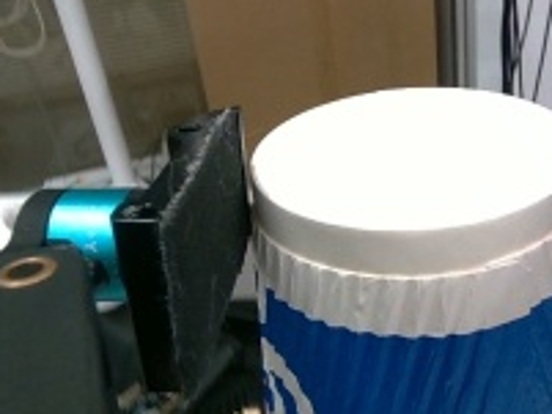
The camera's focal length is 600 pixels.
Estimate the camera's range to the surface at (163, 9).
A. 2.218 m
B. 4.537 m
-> A. 2.218 m
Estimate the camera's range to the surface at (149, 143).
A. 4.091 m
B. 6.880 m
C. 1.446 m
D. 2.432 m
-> D. 2.432 m
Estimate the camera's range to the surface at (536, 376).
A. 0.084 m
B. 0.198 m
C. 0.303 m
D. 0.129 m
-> A. 0.084 m
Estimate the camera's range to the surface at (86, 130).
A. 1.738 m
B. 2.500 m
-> B. 2.500 m
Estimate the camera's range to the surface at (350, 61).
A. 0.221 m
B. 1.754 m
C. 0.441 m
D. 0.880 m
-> B. 1.754 m
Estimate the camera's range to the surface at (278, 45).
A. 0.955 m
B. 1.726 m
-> B. 1.726 m
